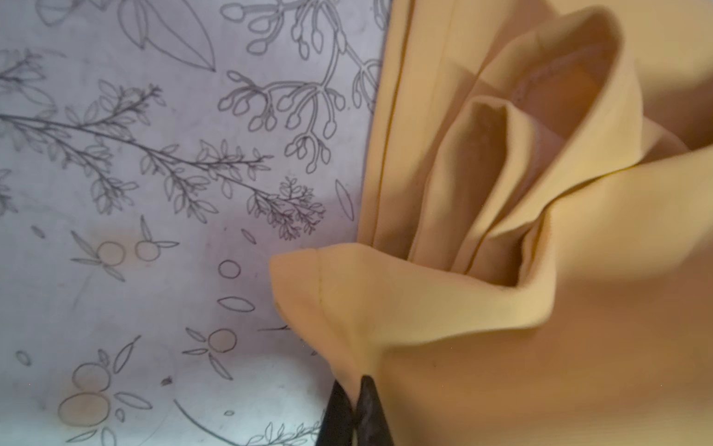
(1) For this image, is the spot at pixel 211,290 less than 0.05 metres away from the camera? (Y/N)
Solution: N
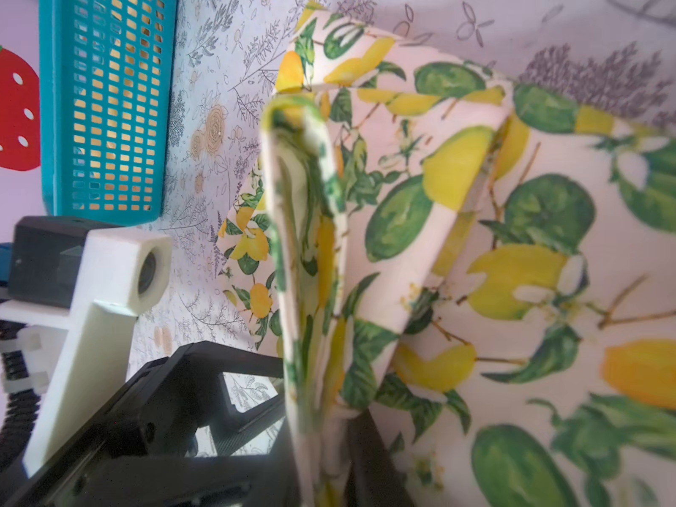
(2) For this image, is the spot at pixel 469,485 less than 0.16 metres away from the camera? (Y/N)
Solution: Y
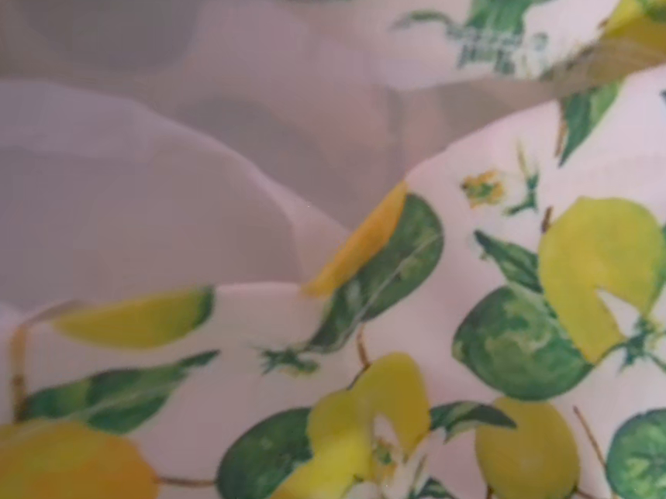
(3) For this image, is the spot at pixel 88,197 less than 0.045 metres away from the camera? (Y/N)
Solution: N
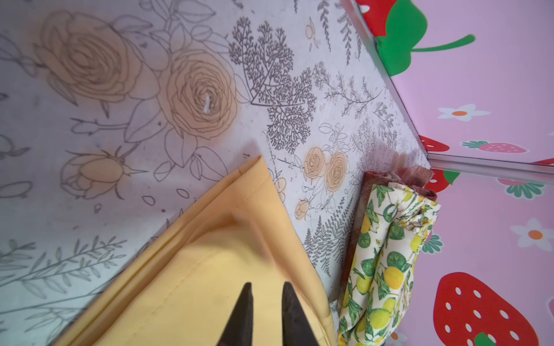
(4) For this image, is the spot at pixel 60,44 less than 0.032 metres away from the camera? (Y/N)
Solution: N
